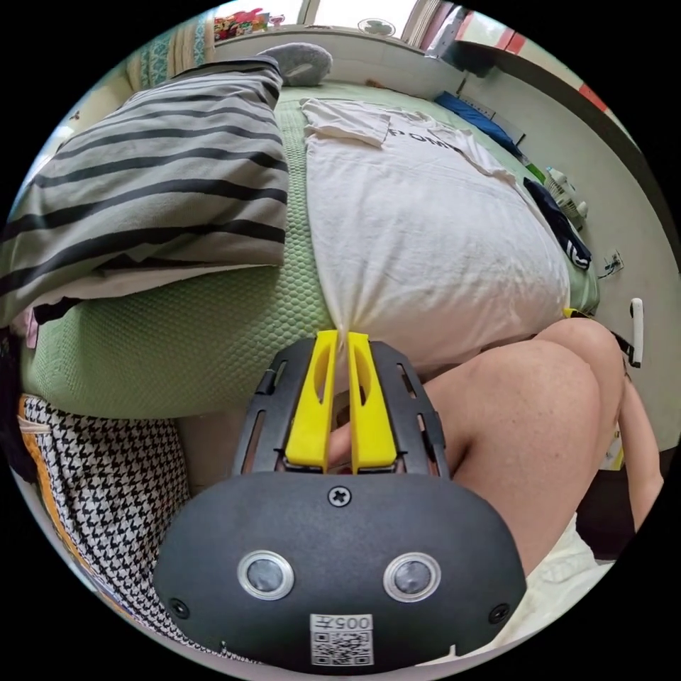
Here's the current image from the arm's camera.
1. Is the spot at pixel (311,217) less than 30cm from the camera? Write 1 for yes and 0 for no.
1
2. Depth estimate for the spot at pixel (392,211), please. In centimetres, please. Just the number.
19.2
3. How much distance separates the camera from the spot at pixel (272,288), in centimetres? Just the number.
16.6
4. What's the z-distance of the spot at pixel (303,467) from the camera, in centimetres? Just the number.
6.2
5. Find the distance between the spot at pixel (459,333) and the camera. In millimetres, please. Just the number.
216
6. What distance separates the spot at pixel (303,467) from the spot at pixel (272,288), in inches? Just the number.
5.9
